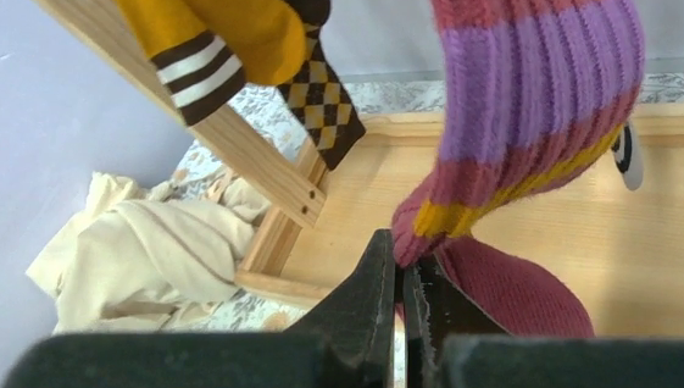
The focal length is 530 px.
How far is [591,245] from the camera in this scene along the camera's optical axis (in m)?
0.450

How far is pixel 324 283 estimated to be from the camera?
599 millimetres

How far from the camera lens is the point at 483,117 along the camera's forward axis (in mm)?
79

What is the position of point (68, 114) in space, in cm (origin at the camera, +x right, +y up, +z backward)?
(-41.0, 12.2, -84.6)

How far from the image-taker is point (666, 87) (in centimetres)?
49.8

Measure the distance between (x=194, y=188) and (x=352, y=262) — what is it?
36.6 centimetres

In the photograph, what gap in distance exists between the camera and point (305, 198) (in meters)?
0.645

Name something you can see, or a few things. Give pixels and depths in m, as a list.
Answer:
- large beige cloth (139, 245): 0.601 m

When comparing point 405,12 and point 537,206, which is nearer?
point 537,206

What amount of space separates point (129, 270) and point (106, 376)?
0.601m

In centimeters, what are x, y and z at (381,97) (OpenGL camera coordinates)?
(5.6, 13.7, -73.8)

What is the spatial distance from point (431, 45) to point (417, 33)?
0.024 meters

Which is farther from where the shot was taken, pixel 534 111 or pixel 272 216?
pixel 272 216

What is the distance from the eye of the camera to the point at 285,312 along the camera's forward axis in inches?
24.12

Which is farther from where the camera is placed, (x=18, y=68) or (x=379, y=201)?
(x=18, y=68)

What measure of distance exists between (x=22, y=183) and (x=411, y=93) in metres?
0.573

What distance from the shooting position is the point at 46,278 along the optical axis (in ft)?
2.694

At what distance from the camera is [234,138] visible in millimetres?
560
